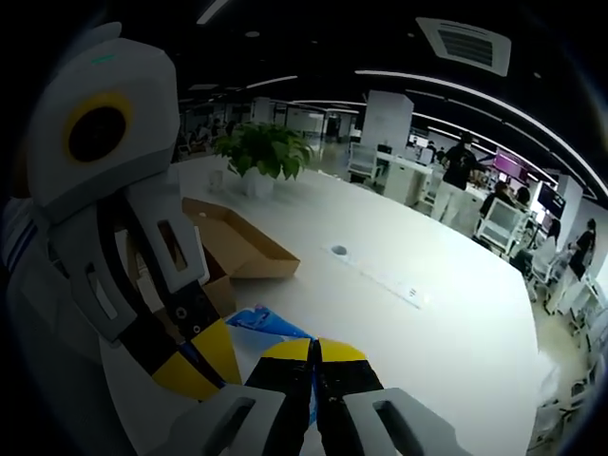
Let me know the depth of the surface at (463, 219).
2.19 m
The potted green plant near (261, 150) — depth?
0.63 m
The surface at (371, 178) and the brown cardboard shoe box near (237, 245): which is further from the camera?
The surface at (371, 178)
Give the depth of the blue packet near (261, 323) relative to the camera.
0.14 m
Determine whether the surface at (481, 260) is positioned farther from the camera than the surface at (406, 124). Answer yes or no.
No
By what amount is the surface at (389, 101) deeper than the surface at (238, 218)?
3.54 m
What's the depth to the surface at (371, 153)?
2.89 m
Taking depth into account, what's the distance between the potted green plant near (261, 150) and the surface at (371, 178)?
2.72 m
